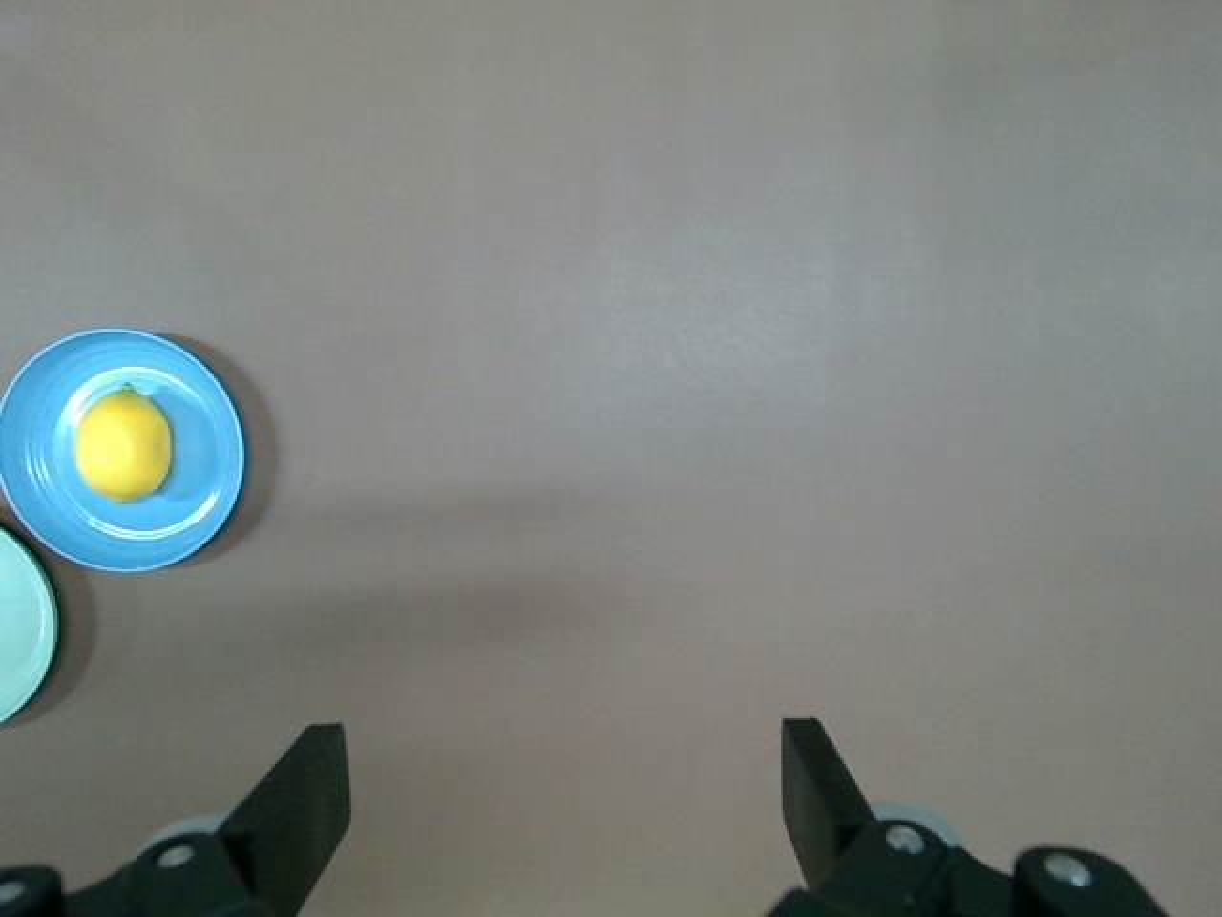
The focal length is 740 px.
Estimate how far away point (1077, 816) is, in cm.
66.8
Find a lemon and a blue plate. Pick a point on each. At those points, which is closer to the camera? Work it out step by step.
Lemon: pixel (125, 447), depth ~ 55.6 cm
Blue plate: pixel (159, 530), depth ~ 61.4 cm
Depths: 55.6 < 61.4
Answer: lemon
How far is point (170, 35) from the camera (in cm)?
58.9
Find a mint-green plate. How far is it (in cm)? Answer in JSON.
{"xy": [27, 600], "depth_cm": 61.1}
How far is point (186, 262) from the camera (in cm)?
60.5
